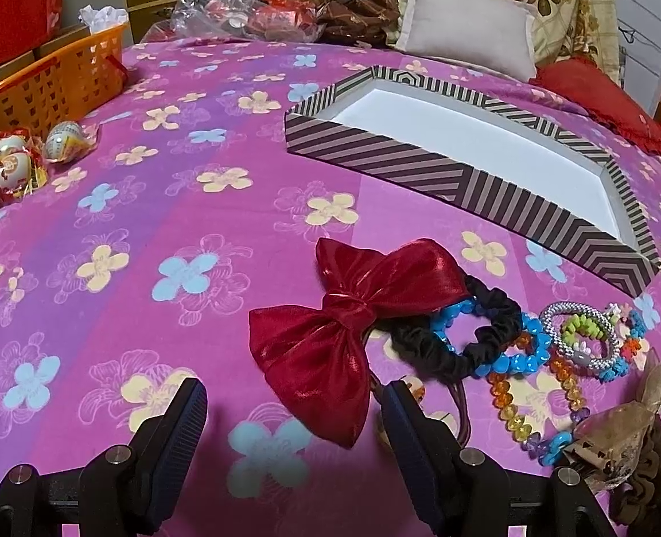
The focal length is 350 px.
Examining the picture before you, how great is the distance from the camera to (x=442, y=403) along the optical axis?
14.9cm

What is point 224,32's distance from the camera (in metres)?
0.707

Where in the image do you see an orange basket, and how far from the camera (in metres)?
[38,83], 0.272 metres

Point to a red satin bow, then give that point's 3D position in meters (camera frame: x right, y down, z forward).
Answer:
(343,318), at (0.006, 0.022, 0.156)

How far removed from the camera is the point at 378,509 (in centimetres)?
11.4

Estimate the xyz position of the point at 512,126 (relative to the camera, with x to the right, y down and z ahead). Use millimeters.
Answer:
(229, -180, 374)

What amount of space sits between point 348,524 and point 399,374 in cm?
7.2

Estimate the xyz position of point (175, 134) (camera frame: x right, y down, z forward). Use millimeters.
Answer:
(-154, -141, 320)

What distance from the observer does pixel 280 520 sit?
109 millimetres

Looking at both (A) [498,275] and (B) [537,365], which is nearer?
(B) [537,365]

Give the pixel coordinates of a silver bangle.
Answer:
[584, 341]

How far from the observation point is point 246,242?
0.693 feet

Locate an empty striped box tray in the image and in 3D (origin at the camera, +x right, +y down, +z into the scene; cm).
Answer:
(412, 158), at (5.9, -8.0, 24.2)

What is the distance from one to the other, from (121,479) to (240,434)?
0.077 m

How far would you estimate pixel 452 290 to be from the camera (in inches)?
6.12

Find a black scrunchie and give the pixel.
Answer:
(463, 341)

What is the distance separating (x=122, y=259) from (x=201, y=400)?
5.40 inches

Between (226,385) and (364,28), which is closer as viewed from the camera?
(226,385)

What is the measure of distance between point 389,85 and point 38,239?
42.8 centimetres

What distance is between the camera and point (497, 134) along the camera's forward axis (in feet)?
1.209

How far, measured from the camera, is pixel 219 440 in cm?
12.9

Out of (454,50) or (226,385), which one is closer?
(226,385)

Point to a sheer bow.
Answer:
(641, 467)
